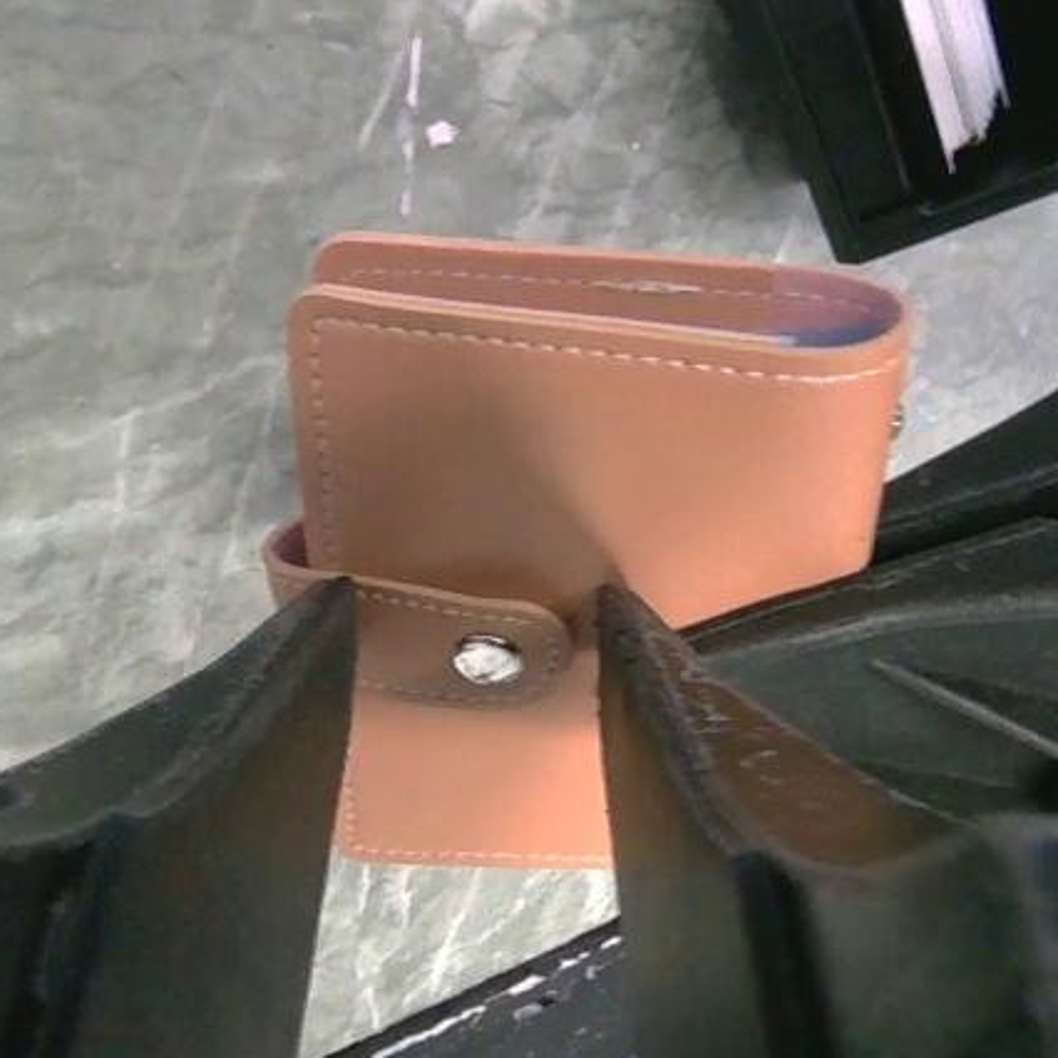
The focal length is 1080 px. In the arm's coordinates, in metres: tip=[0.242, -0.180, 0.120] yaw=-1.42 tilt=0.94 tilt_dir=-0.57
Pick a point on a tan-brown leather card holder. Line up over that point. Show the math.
Tan-brown leather card holder: pixel (589, 415)
Spot straight below the gripper: (474, 604)
Offset right in the picture ≈ 0.002 m
Offset up in the picture ≈ 0.029 m
Picture right, in the arm's axes = (cos(yaw), sin(yaw)) = (cos(-1.42), sin(-1.42)) = (0.150, -0.989)
Picture up, in the arm's axes = (-sin(yaw), cos(yaw)) = (0.989, 0.150)
Move = offset right × picture right + offset up × picture up = 0.002 × (0.150, -0.989) + 0.029 × (0.989, 0.150) = (0.029, 0.002) m
Target = tip + move = (0.242, -0.180) + (0.029, 0.002) = (0.271, -0.178) m
Length of the move = √(0.029² + 0.002²) = 0.029 m
Already lined up (within 0.02 m)? 0.029 ≥ 0.02, so no
